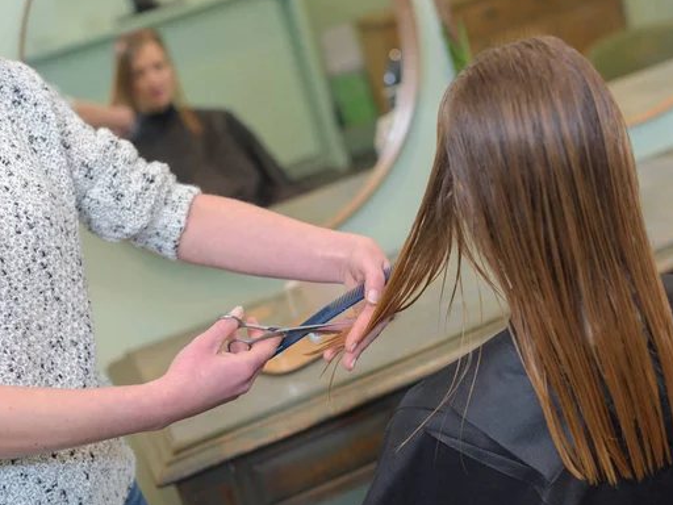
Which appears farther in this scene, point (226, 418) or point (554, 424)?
point (226, 418)

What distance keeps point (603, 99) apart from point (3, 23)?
1.14m

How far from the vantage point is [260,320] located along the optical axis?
1.54 meters

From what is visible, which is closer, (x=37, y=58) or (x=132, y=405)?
(x=132, y=405)

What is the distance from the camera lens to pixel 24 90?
97 centimetres

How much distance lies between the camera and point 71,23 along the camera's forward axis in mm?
1487

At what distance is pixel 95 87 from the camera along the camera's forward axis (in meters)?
1.51

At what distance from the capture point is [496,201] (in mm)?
825

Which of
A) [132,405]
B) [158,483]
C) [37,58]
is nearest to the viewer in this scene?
[132,405]

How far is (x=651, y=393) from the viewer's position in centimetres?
85

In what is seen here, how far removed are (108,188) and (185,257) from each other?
0.47ft

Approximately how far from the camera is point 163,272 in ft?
5.38

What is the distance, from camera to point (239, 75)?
5.21 feet

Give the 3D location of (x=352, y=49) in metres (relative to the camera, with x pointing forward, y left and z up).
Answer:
(1.64, -0.03, 0.41)

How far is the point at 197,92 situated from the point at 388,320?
772 mm

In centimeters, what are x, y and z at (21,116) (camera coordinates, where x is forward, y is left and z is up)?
(96, 37, 16)

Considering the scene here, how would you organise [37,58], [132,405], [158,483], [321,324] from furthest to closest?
[37,58]
[158,483]
[321,324]
[132,405]

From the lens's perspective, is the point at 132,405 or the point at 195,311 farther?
the point at 195,311

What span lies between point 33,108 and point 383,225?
922 millimetres

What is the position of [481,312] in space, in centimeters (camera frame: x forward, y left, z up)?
(123, -22, -9)

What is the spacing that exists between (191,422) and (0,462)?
0.41 metres

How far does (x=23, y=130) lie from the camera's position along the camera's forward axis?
952 mm

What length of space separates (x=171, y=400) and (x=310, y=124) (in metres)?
0.94
